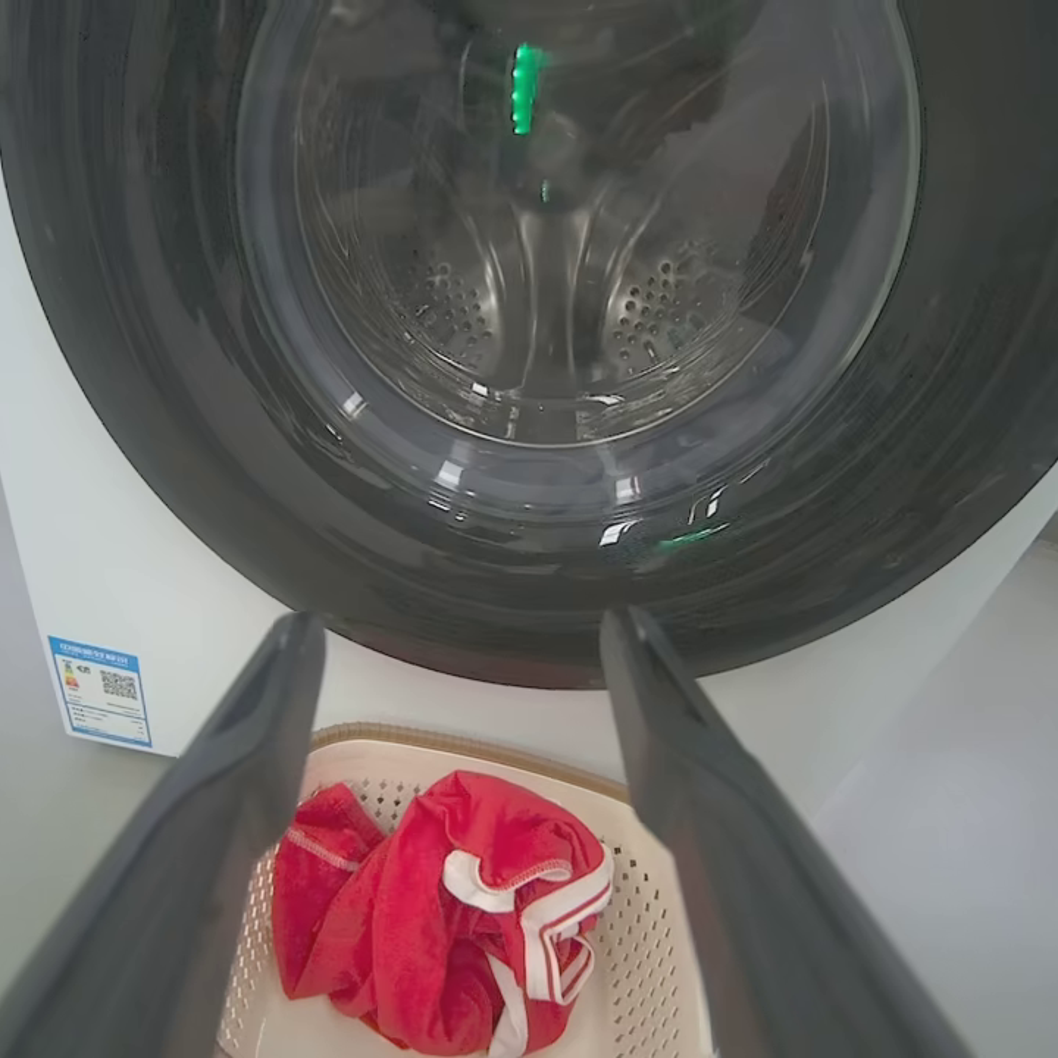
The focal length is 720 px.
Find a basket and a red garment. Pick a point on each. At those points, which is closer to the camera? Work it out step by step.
Basket: at (641, 1019), depth ≈ 43.6 cm
Red garment: at (432, 916), depth ≈ 39.3 cm
Compare the depths: 39.3 < 43.6
Answer: red garment
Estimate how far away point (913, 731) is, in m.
0.793
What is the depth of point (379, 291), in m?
0.384
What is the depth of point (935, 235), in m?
0.287
